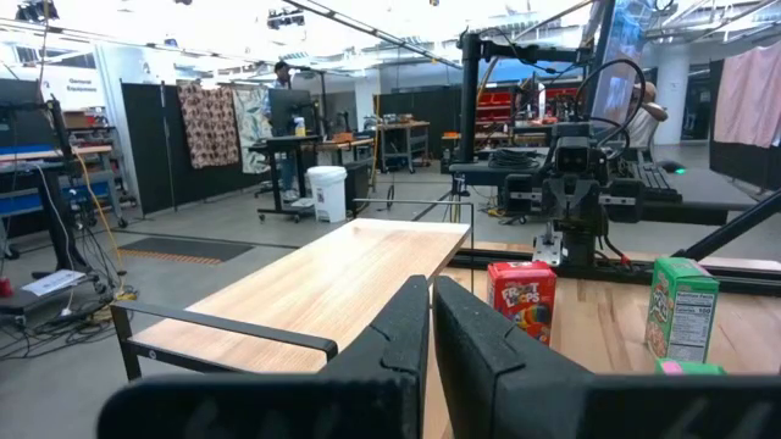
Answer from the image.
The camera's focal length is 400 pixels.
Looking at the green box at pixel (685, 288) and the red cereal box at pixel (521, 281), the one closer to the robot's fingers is the red cereal box.
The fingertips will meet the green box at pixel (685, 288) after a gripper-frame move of 31 centimetres to the right, 16 centimetres down and 28 centimetres forward.
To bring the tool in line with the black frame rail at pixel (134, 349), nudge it left.
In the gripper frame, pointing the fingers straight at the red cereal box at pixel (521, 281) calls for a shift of 14 centimetres to the right and 17 centimetres down.
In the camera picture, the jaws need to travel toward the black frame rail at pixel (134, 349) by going down.
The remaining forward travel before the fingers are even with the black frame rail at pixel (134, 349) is 17 centimetres.
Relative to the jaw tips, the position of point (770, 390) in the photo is lower.
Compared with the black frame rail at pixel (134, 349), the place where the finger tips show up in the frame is higher.
